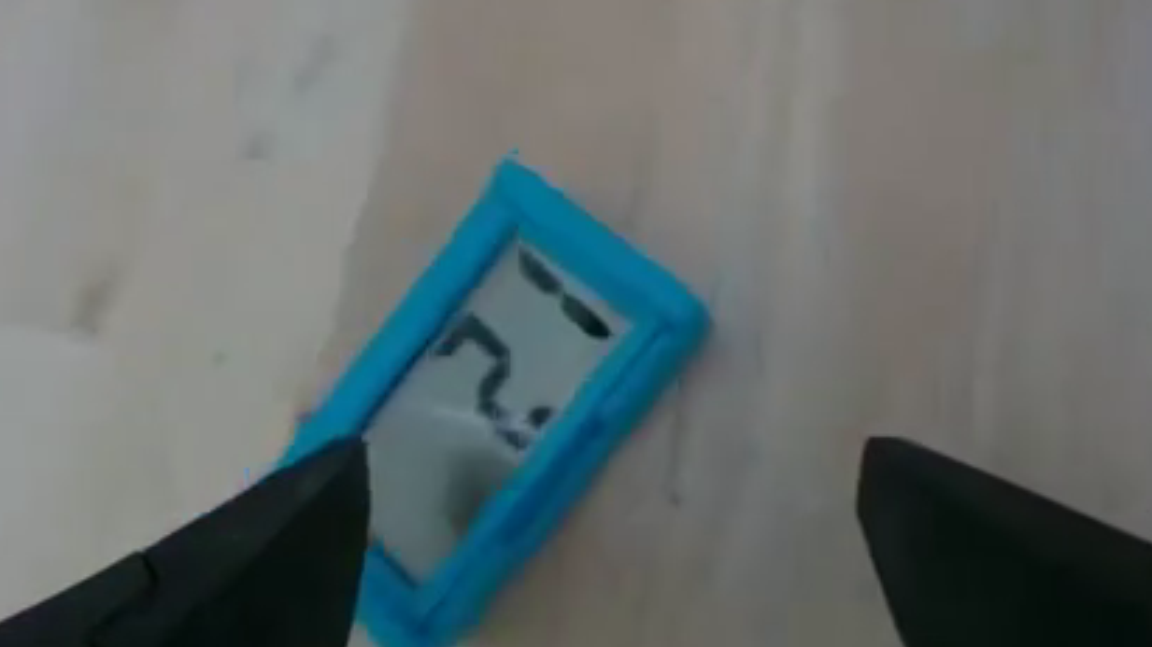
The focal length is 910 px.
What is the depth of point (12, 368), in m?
0.168
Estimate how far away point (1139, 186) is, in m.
0.112
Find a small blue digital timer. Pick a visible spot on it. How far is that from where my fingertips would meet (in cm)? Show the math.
Where the fingertips would meet: at (609, 468), depth ≈ 11.0 cm
Small blue digital timer: at (533, 343), depth ≈ 12.2 cm
Ahead = object depth − fingertip depth = 12.2 − 11.0 = 1.2 cm
Right of the fingertips ≈ -0.9 cm
Down from the fingertips ≈ -1.5 cm
Total distance = √(ahead² + right² + down²) = √(1.2² + (-0.9)² + (-1.5)²) = 2.1 cm
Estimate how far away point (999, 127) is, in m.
0.119
